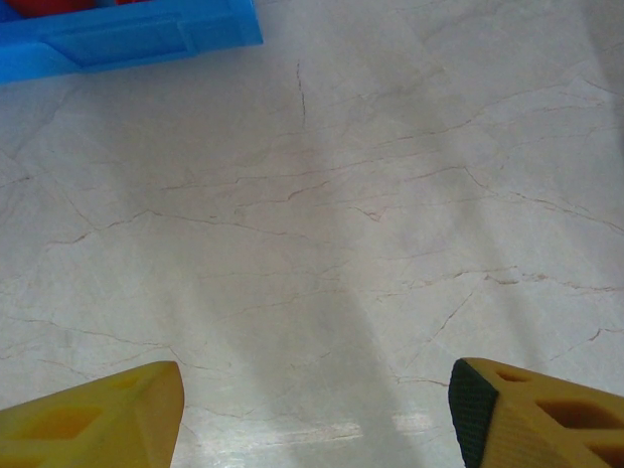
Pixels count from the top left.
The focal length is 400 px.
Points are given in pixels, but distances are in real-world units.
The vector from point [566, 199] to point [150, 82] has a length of 0.278 m.
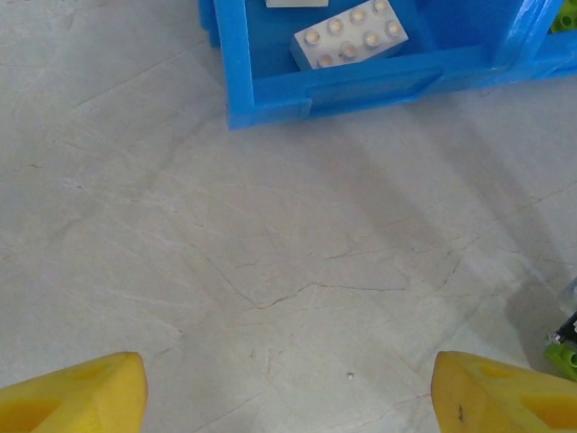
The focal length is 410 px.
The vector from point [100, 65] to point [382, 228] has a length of 0.197 m.
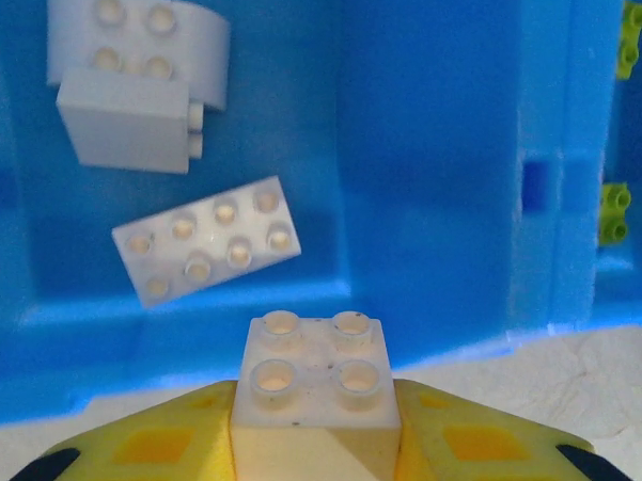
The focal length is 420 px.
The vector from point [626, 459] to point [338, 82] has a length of 0.294 m.
